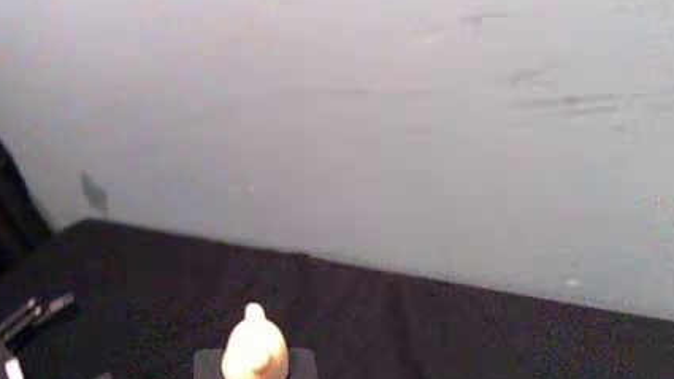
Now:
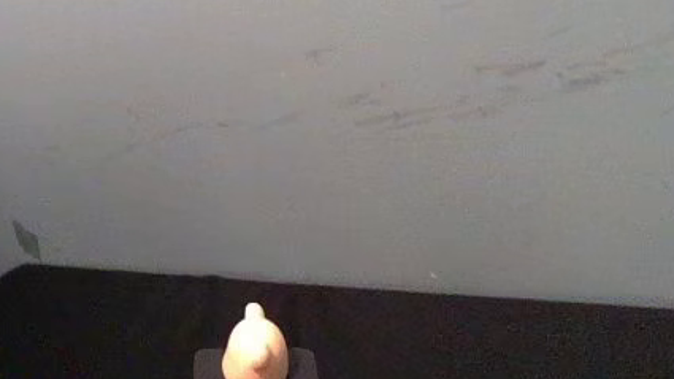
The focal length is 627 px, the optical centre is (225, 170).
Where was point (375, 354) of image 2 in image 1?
[504, 369]
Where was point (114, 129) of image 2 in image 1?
[210, 88]
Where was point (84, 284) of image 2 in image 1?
[155, 248]
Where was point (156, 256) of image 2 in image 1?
[237, 226]
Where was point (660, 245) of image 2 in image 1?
out of view
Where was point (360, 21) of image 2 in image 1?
out of view
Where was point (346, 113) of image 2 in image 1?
[503, 92]
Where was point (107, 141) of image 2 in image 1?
[198, 101]
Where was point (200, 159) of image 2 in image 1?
[307, 129]
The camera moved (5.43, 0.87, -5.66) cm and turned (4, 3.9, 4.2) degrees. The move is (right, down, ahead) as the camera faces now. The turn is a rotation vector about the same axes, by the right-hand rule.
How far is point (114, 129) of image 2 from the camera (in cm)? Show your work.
Match in image 1: (210, 88)
Lens distortion: small
Without the rotation = (210, 88) rotated by (-4, -3.9, -4.2) degrees = (163, 135)
Disparity in x = 163 - 114 = 49 px
Pixels from centre = 163 - 225 = -62 px
Depth = (focal length × move right - pixels from centre × move ahead) / disparity = (627 × 5.43 - (-62) × (-5.66)) / 49 = (3404.61 - 350.92) / 49 = 3053.69 / 49 = 62.3 cm
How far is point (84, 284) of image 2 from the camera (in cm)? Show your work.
Match in image 1: (155, 248)
Lens distortion: small
Without the rotation = (155, 248) rotated by (-4, -3.9, -4.2) degrees = (118, 301)
Disparity in x = 118 - 84 = 34 px
Pixels from centre = 118 - 225 = -107 px
Depth = (focal length × move right - pixels from centre × move ahead) / disparity = (627 × 5.43 - (-107) × (-5.66)) / 34 = (3404.61 - 605.62) / 34 = 2798.99 / 34 = 82.3 cm
